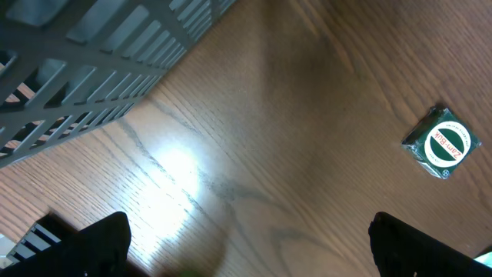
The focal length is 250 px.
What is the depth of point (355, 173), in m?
0.32
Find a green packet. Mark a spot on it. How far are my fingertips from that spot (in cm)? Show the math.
Where the fingertips would meet: at (245, 227), depth ≈ 9.5 cm
Green packet: at (440, 142), depth ≈ 30.1 cm
Ahead = object depth − fingertip depth = 30.1 − 9.5 = 20.6 cm
Right of the fingertips ≈ 23.5 cm
Down from the fingertips ≈ -2.9 cm
Straight-line distance = √(ahead² + right² + down²) = √(20.6² + 23.5² + (-2.9)²) = 31.4 cm
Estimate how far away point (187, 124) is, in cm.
30.4
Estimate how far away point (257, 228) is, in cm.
32.9
